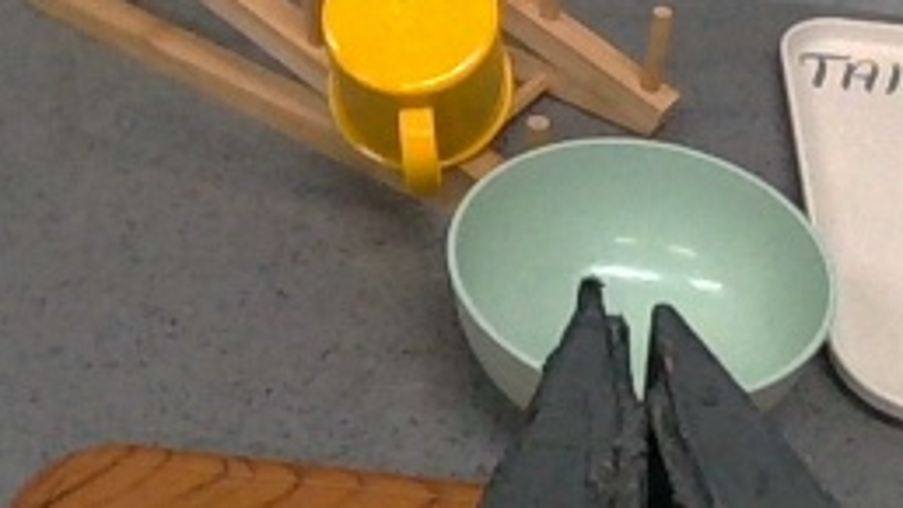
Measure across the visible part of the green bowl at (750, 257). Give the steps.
Physical span: about 13.4 cm
Opposite edges: (449, 271), (827, 271)
Apparent span = 827 - 449 = 378 px
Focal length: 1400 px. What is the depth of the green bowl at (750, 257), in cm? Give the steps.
Depth = focal length * physical span / apparent span = 1400 * 13.4 / 378 = 49.6 cm
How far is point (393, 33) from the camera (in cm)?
52.3
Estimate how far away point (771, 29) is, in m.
0.744
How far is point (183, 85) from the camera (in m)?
0.660
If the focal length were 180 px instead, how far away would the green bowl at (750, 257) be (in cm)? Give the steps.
Depth = focal length * physical span / apparent span = 180 * 13.4 / 378 = 6.4 cm
